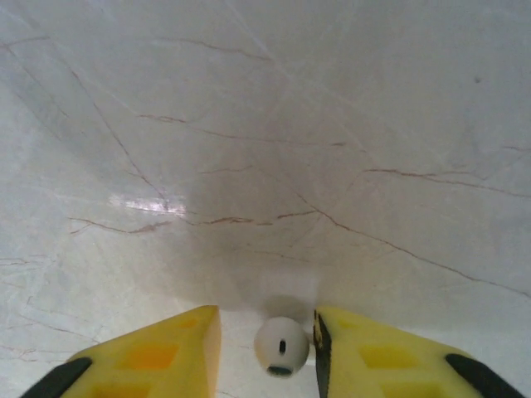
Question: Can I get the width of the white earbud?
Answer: ~1.5 cm

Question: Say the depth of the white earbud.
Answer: ~8.8 cm

